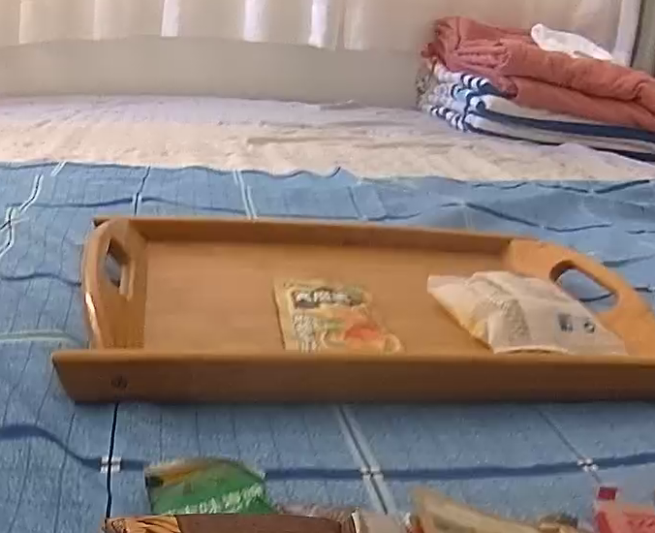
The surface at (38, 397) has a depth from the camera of 0.319 m.
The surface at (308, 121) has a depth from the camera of 1.394 m.
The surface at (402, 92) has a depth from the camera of 1.825 m.
